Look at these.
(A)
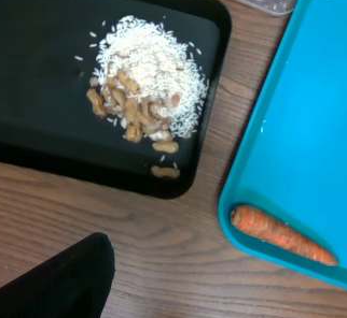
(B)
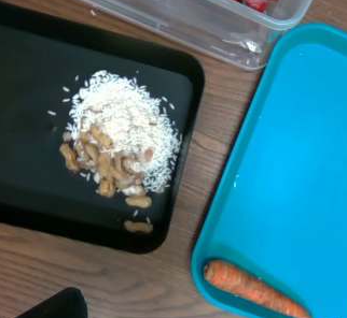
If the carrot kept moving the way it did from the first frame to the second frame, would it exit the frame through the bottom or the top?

the bottom

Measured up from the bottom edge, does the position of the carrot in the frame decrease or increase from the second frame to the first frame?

increase

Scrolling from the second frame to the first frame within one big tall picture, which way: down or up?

down

